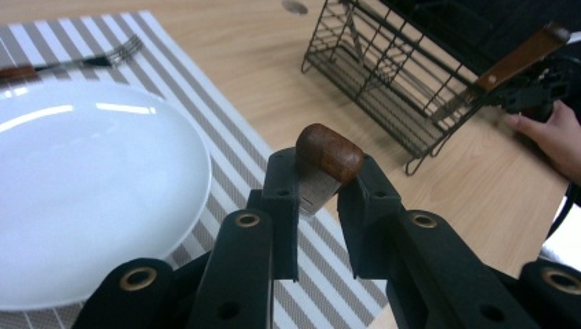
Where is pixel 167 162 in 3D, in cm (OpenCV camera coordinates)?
(-11.2, -0.2, 27.2)

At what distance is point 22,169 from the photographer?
0.232 m

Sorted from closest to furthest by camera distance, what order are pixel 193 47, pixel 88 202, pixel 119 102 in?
pixel 88 202, pixel 119 102, pixel 193 47

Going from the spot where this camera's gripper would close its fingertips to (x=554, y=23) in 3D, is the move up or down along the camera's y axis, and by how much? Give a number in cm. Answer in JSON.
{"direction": "up", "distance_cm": 9.5}

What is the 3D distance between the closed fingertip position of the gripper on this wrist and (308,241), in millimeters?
168

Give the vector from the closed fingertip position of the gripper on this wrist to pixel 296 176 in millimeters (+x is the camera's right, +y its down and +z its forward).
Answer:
(-8, -4, -21)

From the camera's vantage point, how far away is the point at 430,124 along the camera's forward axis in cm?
43.0

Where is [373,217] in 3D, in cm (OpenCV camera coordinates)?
(2.2, 1.4, 7.8)

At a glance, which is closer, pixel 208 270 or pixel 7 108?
pixel 208 270

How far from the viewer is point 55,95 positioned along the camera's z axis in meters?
0.264

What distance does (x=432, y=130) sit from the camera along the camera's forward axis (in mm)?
423

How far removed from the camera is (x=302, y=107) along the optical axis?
37.5 cm

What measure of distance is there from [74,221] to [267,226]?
22.0cm

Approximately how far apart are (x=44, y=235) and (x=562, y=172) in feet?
2.125

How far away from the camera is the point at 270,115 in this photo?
0.350 metres

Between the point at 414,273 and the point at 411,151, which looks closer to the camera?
the point at 414,273

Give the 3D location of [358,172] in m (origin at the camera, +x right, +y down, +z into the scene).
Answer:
(0.020, 0.002, 0.089)

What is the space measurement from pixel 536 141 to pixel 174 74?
1.749 ft

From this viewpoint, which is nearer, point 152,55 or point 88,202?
point 88,202

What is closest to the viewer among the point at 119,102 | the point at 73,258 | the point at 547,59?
the point at 73,258

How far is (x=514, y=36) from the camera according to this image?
44.36 inches

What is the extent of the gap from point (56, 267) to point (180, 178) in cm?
10.5

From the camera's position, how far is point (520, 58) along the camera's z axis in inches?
8.39

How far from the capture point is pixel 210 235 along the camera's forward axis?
247 mm

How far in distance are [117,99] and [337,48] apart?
0.337m

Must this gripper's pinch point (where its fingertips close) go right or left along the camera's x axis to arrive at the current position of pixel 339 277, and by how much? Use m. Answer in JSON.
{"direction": "right", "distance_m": 0.032}

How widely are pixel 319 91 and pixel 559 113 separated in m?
0.373
